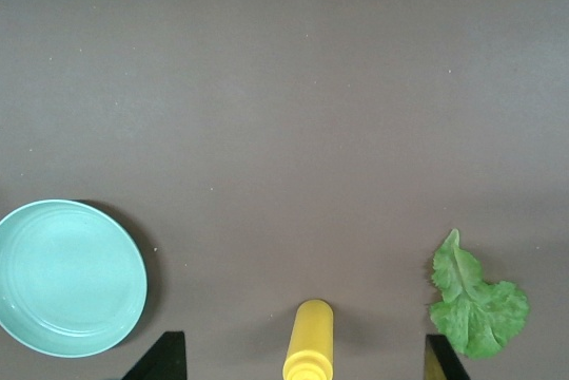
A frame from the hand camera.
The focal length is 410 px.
The three-part move needed to put the fingertips on the yellow bottle is 0.5 inches to the left, 4.8 inches down and 7.8 inches forward.
To bring the tool in line with the leaf, nudge it right.
